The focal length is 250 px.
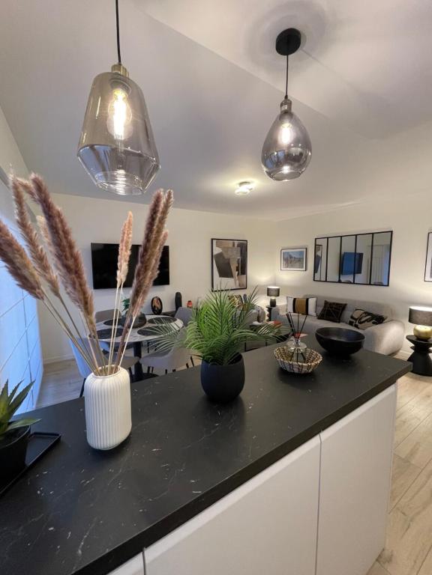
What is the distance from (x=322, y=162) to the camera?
2426 millimetres

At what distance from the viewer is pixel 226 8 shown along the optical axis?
92 cm

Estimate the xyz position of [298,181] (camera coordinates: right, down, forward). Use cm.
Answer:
(102, -130, 302)

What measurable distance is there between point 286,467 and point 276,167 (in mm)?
1299

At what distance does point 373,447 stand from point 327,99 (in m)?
1.79

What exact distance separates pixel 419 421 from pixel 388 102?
264cm

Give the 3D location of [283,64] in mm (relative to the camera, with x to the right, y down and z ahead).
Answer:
(319, -1064, 1171)

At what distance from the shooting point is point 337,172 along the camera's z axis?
271cm

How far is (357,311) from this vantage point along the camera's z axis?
397 centimetres

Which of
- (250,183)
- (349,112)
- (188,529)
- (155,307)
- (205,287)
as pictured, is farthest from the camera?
(205,287)

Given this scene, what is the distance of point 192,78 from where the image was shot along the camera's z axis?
52.7 inches

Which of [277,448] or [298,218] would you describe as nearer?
[277,448]

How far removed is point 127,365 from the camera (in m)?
2.38

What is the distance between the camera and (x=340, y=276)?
4.50m

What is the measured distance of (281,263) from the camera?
5711 millimetres

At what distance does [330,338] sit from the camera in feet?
4.41

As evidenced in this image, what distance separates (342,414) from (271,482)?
37cm

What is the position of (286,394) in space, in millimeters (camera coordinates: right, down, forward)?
(281, 427, 978)

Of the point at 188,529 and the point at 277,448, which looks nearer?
the point at 188,529

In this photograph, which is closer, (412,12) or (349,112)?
(412,12)

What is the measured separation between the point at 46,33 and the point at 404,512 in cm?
315

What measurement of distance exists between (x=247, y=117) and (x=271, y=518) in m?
2.08

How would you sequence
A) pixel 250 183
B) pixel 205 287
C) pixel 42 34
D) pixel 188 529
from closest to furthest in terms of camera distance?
pixel 188 529
pixel 42 34
pixel 250 183
pixel 205 287
